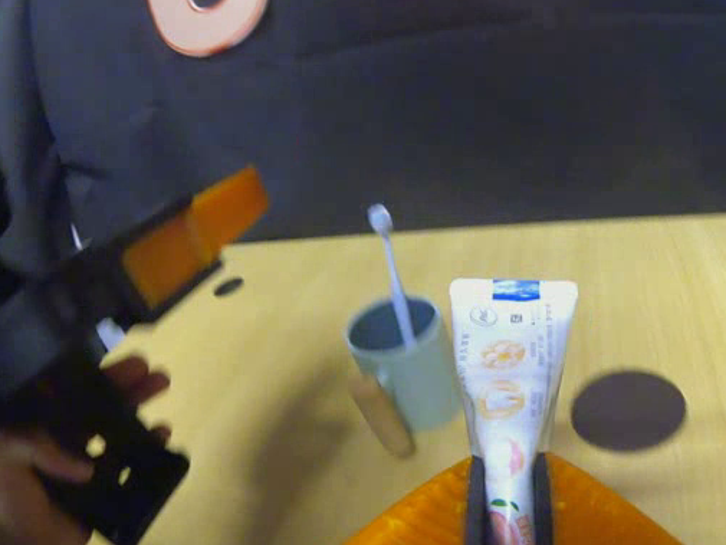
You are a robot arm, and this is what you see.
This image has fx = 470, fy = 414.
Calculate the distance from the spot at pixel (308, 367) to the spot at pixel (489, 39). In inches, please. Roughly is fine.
18
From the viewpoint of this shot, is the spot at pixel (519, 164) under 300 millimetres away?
No.
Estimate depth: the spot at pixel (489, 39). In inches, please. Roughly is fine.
17
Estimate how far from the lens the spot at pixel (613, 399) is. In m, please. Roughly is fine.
0.32
